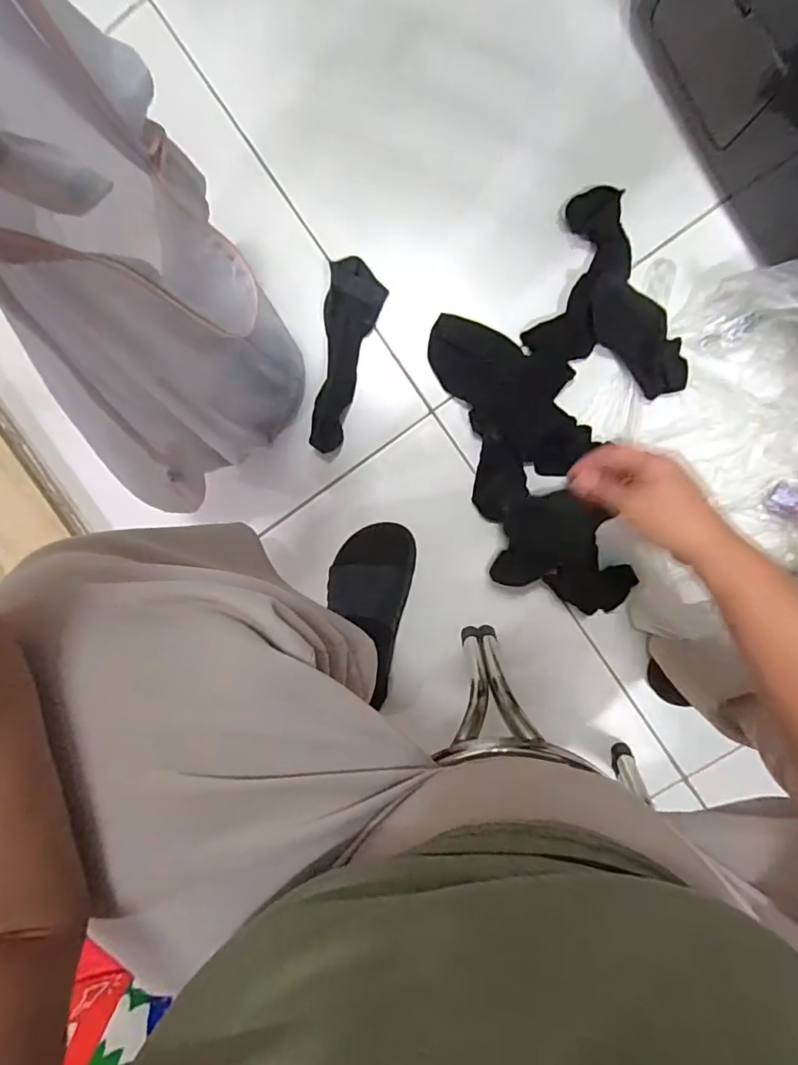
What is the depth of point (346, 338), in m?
0.618
